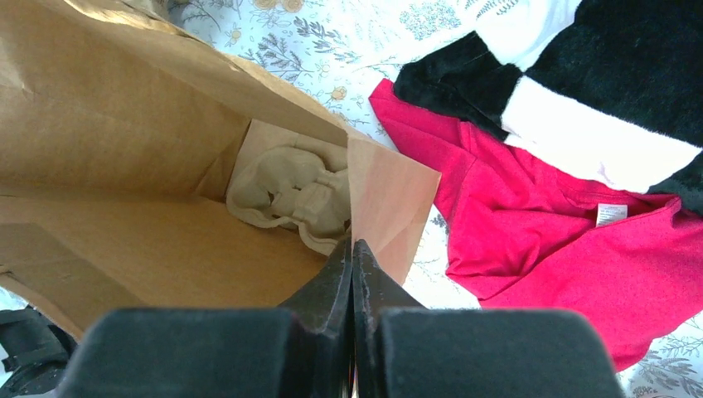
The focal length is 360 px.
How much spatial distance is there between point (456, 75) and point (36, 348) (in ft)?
1.764

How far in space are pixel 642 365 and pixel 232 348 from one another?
19.60 inches

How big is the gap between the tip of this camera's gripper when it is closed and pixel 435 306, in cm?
30.4

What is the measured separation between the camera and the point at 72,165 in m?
0.282

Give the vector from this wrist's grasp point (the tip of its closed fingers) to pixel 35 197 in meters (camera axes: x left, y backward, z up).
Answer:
(0.230, -0.106, 0.022)

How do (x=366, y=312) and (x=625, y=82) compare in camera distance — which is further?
(x=625, y=82)

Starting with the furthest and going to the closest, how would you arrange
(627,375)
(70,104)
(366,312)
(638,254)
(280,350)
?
(627,375) > (638,254) > (70,104) > (366,312) > (280,350)

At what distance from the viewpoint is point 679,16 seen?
24.9 centimetres

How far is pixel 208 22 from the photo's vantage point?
495mm

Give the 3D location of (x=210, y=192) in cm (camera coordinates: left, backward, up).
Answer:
(17.4, -42.9, 1.2)

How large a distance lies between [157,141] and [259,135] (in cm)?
12.5

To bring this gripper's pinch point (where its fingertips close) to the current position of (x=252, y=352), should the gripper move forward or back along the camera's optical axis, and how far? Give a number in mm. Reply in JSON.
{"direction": "back", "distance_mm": 118}

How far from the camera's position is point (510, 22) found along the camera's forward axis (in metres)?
0.406

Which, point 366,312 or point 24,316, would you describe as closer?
point 366,312

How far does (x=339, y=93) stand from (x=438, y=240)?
0.726ft

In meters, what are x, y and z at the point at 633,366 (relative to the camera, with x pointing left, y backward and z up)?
(-0.299, -0.381, -0.175)

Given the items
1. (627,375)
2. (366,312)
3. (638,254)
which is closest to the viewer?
(366,312)

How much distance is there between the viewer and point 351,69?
45.6cm

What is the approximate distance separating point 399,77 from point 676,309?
0.360 metres

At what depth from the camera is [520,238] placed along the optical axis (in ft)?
1.290

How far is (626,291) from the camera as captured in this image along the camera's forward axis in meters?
0.346

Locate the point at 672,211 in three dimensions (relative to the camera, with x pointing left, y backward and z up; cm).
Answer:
(-28.5, -31.8, -0.7)

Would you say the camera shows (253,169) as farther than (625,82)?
Yes

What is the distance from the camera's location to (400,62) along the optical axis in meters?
0.446

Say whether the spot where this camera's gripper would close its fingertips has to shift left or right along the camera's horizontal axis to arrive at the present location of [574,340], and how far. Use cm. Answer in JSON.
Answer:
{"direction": "right", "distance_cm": 2.0}

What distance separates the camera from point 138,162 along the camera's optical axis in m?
0.333

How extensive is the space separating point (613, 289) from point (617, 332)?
43 mm
